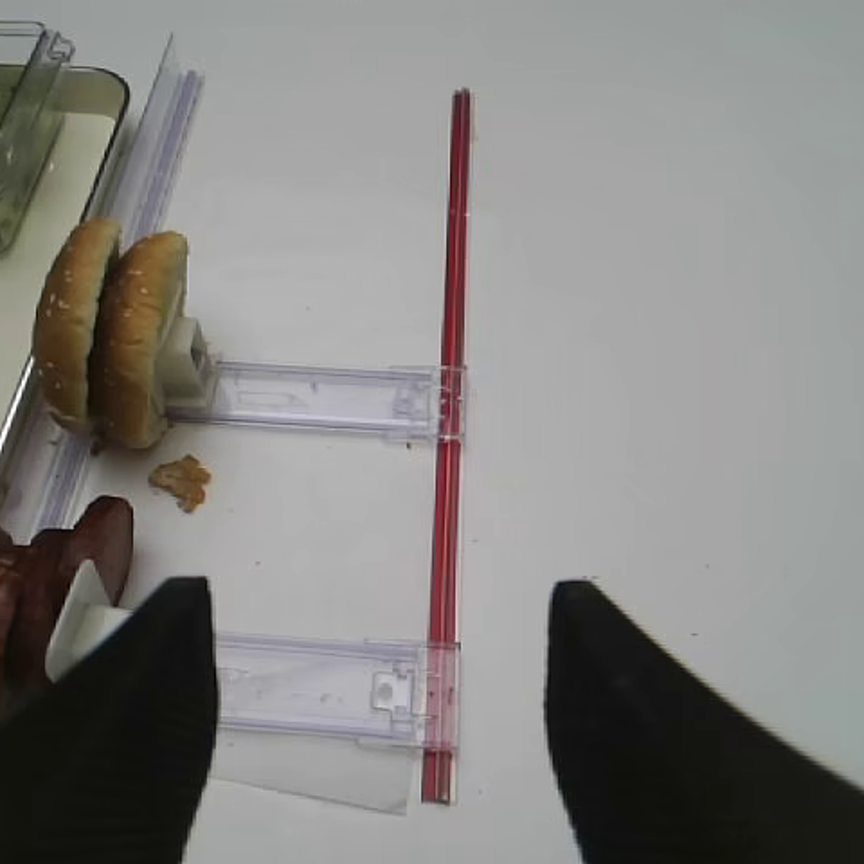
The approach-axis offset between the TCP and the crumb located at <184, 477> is 241 millimetres.
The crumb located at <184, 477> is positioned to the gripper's left.
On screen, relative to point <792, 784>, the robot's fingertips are higher.
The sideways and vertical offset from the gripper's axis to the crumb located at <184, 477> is 83 millimetres left and 94 millimetres down.
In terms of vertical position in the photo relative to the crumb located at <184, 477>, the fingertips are further down.
